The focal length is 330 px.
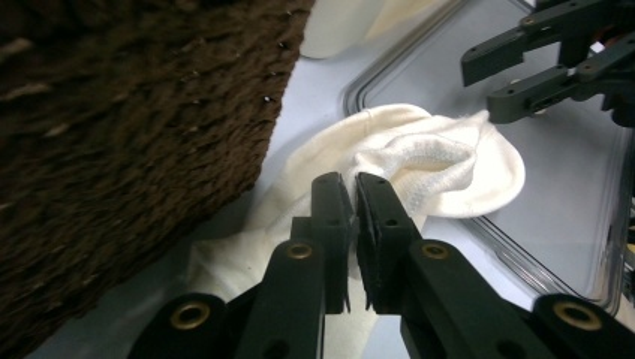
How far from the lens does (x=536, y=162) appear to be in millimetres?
232

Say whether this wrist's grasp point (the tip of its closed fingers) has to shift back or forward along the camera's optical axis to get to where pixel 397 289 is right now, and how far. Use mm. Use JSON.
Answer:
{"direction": "back", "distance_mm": 36}

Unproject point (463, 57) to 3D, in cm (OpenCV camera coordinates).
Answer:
(9.4, -7.9, 20.8)

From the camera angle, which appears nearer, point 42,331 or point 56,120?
point 56,120

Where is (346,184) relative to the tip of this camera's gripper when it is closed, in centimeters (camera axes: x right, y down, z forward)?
(0.0, -0.6, 0.0)

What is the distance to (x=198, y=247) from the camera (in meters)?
0.11

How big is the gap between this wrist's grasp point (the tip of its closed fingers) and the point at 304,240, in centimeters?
4.2

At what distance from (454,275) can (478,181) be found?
0.12 meters

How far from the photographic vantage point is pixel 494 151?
175 millimetres

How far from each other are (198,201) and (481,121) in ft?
0.49

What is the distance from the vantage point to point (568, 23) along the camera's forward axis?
0.650 ft

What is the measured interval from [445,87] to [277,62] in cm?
19.2

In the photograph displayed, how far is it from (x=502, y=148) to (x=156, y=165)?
0.17 meters

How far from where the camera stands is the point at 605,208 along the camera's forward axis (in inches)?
9.10

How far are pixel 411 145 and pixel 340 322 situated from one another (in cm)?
8.2

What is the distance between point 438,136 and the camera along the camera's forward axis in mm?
146

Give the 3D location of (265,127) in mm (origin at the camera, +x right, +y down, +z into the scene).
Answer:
(-19, -18, 115)

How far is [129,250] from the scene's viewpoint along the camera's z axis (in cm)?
10.6

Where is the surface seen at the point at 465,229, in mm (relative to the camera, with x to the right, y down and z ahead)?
(83, 29, 184)

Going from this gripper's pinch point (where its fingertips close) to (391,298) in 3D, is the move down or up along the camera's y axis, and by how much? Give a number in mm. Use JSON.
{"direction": "down", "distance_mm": 21}

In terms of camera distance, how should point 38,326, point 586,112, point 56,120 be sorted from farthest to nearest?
point 586,112 → point 38,326 → point 56,120

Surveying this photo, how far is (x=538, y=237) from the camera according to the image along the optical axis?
197mm

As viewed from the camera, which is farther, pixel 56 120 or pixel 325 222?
pixel 325 222

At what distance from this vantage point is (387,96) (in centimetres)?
21.6

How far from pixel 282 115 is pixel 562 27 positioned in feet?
0.60

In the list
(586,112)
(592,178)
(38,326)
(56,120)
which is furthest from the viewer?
(586,112)

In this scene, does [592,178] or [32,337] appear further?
[592,178]
